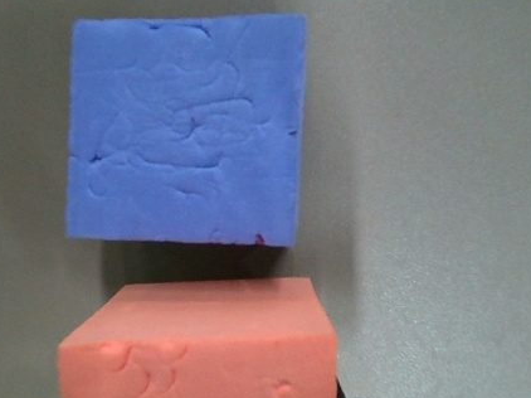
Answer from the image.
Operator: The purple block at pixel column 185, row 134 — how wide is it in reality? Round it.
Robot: ~2 inches
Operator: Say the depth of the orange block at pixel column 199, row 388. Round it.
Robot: ~4 inches
